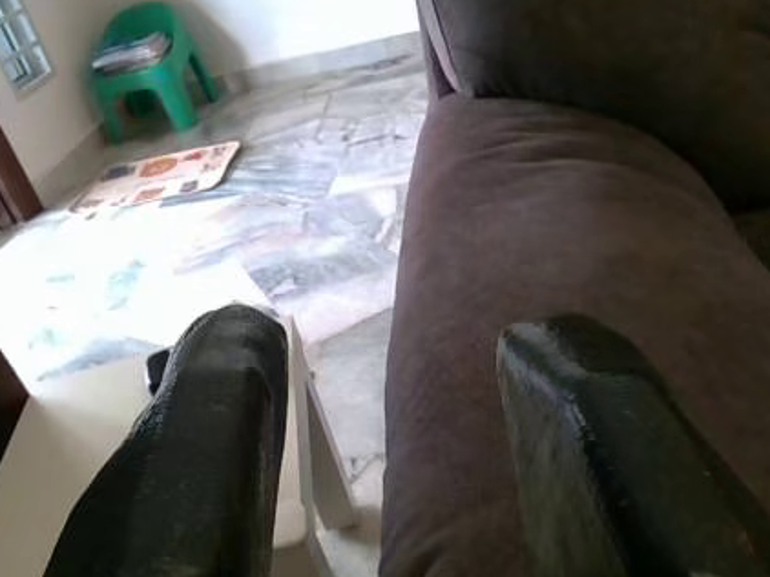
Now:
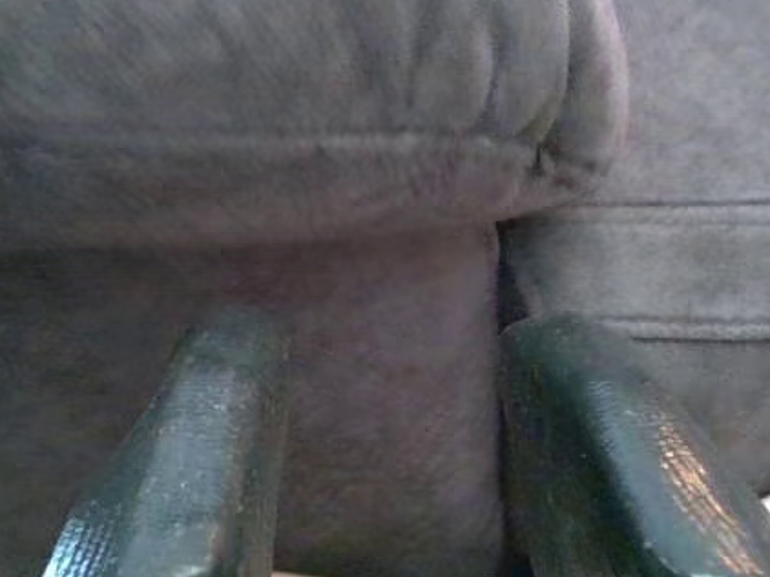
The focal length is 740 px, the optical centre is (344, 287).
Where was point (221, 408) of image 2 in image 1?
moved
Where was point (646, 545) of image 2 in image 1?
on the gripper
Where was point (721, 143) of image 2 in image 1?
out of view
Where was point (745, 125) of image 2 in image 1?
out of view
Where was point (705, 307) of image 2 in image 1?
out of view
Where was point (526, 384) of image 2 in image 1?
on the gripper
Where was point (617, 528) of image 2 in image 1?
on the gripper
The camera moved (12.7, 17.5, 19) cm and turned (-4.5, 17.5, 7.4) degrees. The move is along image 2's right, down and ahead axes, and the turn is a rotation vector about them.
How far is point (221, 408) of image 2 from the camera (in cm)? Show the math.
Same point in image 1: it moved, so can't triangulate
Depth by eye: about 6.8 cm
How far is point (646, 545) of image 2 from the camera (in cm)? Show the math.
Same point in image 1: it moves with the camera, so can't triangulate
Depth by eye: about 5.8 cm
